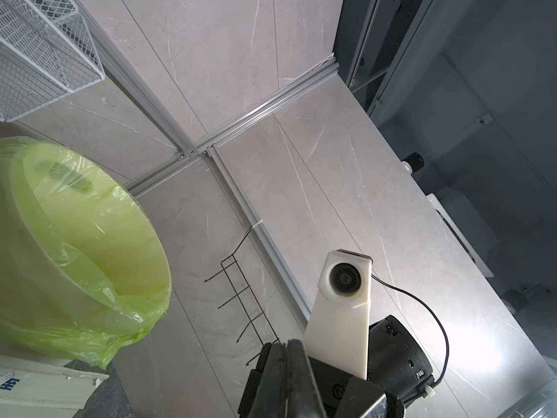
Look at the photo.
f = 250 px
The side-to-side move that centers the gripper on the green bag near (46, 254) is 9.0 in left.
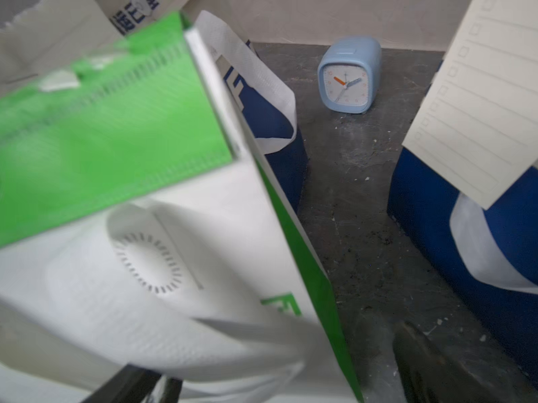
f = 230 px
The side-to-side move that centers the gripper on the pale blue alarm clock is 3.0 in right.
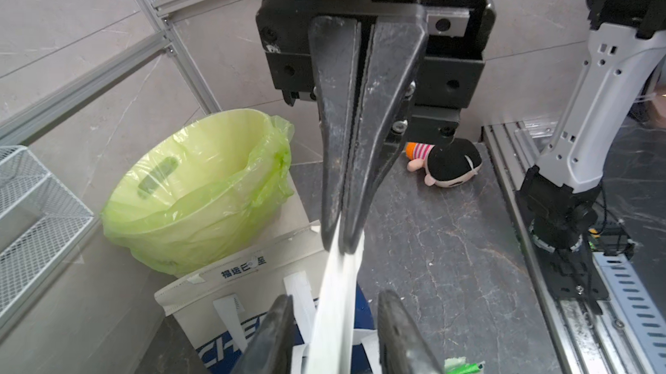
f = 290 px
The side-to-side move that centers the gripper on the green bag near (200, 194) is 6.5 in left.
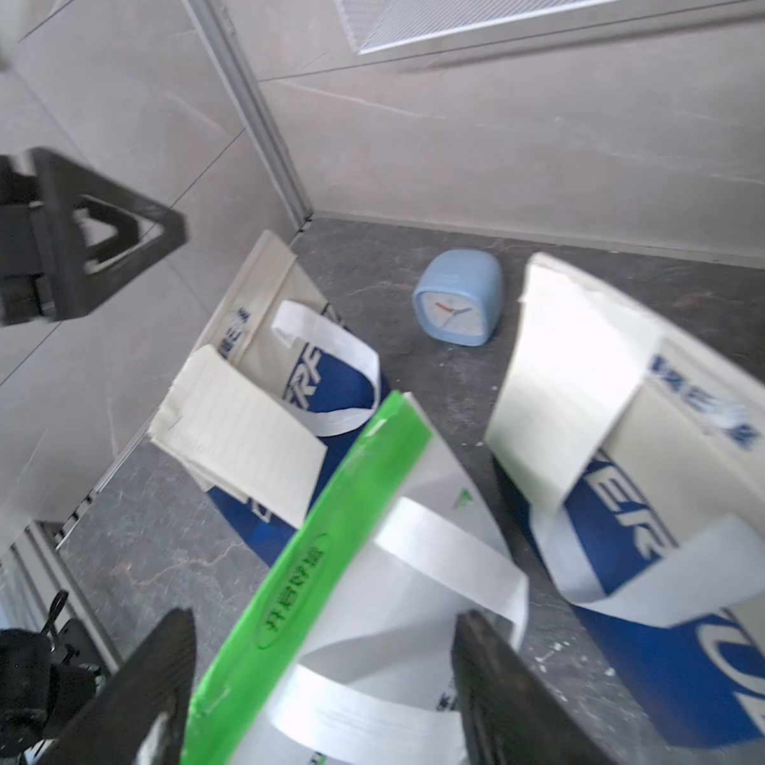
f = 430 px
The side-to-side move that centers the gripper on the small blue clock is 5.5 in right.
